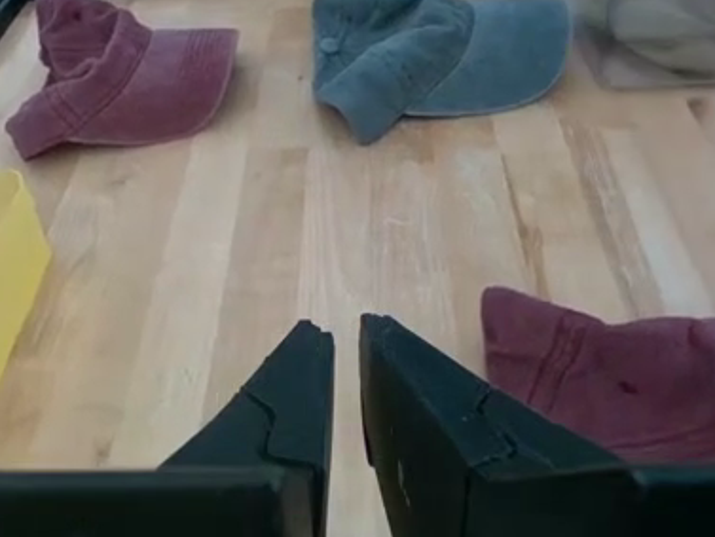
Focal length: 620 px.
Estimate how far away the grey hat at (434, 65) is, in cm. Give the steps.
Physical size ≈ 19.5 cm
Edge pixels: (316, 48), (552, 83)
Apparent size = √((552 − 316)² + (83 − 48)²) = 239 px
Distance = focal length × physical size ÷ apparent size = 620 × 19.5 ÷ 239 = 50.6 cm
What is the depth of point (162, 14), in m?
0.65
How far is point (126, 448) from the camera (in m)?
0.33
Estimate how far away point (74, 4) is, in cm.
53.4
